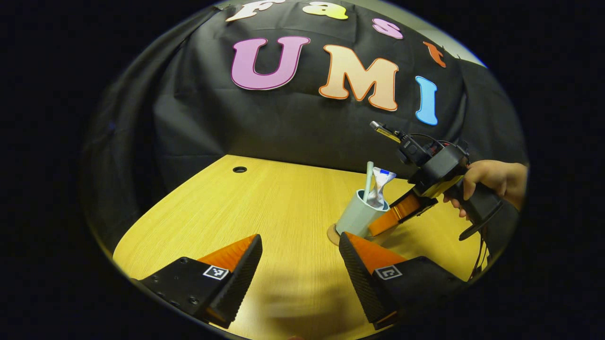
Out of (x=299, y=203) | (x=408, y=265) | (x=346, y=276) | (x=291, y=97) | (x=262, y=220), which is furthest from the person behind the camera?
(x=291, y=97)

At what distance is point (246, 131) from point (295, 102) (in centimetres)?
22.4

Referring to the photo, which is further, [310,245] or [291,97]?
[291,97]

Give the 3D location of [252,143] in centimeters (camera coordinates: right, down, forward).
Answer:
(-20.6, -13.2, 58.0)

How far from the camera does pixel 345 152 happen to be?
0.603 m

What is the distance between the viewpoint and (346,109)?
510mm

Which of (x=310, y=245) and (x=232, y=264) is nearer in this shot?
(x=232, y=264)

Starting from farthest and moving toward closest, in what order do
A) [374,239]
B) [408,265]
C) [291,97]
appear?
[291,97], [374,239], [408,265]

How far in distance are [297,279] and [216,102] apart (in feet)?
2.152

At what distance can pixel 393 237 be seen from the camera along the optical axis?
11.38 inches

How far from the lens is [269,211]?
0.326 metres

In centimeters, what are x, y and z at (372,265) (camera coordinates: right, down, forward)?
(4.9, 7.5, 7.9)

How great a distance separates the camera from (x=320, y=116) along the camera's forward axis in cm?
52.4

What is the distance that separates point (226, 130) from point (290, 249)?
541 mm

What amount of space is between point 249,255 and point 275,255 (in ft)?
0.480

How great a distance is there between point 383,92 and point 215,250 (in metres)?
0.758

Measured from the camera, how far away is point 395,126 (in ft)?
1.768

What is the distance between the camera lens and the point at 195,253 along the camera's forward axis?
17.6 cm

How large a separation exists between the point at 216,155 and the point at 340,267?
64.8cm

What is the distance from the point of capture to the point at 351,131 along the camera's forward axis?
0.556 m

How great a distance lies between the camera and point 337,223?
29.3 centimetres

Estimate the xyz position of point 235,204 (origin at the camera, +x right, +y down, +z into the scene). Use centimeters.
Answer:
(-16.1, 8.6, 32.8)

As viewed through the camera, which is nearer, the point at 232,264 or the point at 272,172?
the point at 232,264
